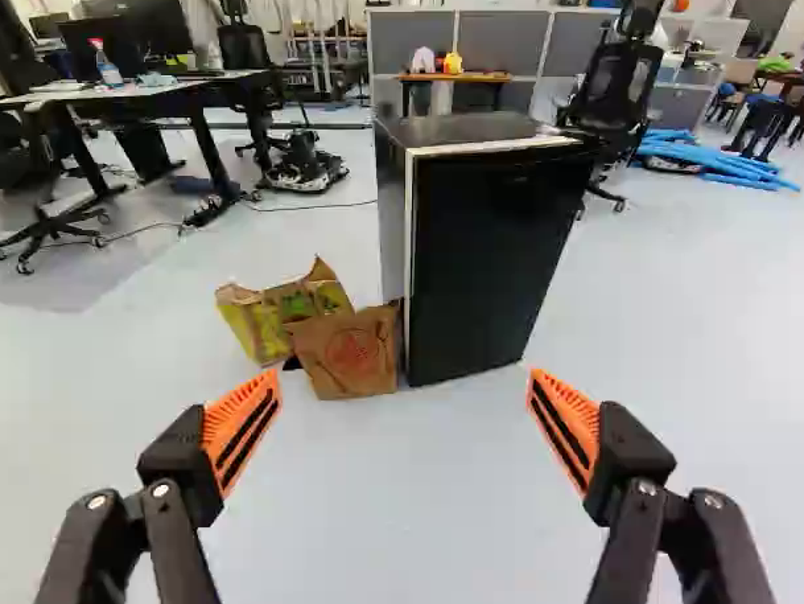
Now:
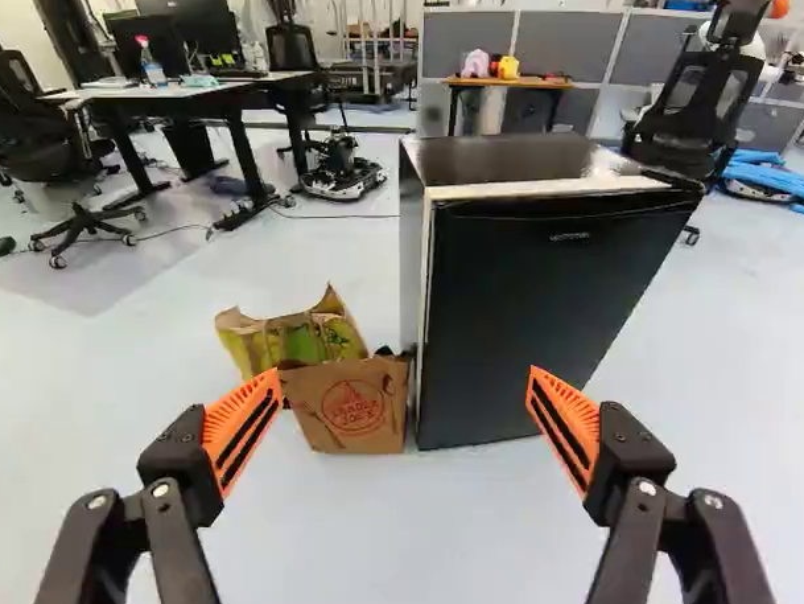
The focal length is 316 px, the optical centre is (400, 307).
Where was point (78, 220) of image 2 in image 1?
[39, 226]
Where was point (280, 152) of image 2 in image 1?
[239, 151]
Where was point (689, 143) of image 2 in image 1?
[610, 123]
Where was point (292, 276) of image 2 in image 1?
[272, 262]
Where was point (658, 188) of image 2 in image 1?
[570, 143]
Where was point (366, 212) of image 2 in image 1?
[332, 202]
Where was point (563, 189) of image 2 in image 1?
[504, 146]
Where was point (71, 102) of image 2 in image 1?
[32, 104]
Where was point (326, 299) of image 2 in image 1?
[316, 268]
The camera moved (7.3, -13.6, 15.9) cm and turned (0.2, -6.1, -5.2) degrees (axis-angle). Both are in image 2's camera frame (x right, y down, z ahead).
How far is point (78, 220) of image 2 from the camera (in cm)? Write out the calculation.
Match in image 1: (39, 226)
Lens distortion: too large to triangulate
Estimated depth: about 182.1 cm
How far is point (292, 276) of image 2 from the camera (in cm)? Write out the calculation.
Match in image 1: (272, 262)
Lens distortion: small
With the camera's turn undone = (272, 262) rotated by (-0.2, 6.1, 5.2) degrees = (314, 255)
Shift in x = 314 - 292 = 22 px
Pixels from centre = 314 - 400 = -86 px
Depth = (focal length * move right - pixels from centre * move ahead) / shift = (316 * 7.3 - (-86) * 15.9) / 22 = (2306.8 - (-1367.4)) / 22 = 3674.2 / 22 = 167.0 cm
